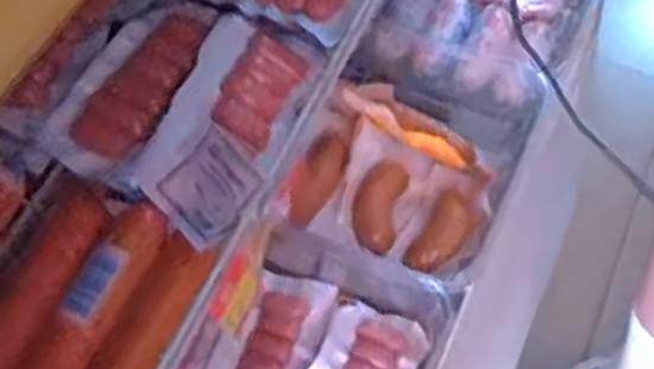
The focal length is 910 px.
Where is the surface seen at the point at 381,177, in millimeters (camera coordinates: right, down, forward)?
(45, -5, 741)

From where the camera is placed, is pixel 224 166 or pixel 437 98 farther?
pixel 437 98

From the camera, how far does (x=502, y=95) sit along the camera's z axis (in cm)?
78.5

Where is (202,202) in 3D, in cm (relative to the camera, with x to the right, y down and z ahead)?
(-5.9, 0.9, 43.0)

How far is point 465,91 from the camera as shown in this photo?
797 millimetres

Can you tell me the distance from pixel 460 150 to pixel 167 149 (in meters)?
0.339

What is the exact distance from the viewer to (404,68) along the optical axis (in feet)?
2.624

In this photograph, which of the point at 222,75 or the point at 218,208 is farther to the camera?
the point at 222,75

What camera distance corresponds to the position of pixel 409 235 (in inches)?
28.14

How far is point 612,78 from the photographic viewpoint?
50.61 inches

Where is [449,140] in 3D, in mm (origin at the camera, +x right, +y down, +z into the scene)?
(98, -36, 733)

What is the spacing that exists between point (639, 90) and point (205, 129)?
963 millimetres

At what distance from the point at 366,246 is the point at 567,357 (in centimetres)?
40.1

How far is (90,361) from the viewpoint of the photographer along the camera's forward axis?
395mm

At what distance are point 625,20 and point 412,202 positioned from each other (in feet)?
2.346

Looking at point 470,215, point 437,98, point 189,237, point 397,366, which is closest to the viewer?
point 189,237

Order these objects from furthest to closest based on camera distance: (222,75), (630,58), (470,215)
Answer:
(630,58) > (470,215) > (222,75)

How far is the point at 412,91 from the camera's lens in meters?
0.807

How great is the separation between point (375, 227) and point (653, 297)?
0.277 metres

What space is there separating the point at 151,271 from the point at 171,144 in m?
0.066

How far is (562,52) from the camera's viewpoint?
81.9 cm

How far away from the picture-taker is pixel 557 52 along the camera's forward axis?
0.817 metres
